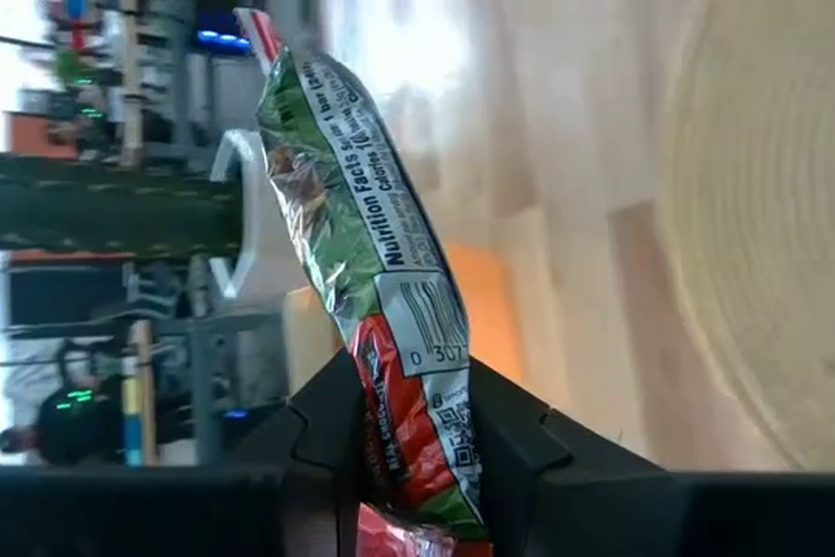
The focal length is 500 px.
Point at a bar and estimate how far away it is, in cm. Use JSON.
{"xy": [336, 184], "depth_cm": 10.2}
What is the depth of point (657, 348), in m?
0.252
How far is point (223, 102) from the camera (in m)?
3.622
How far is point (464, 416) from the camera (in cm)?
7.9
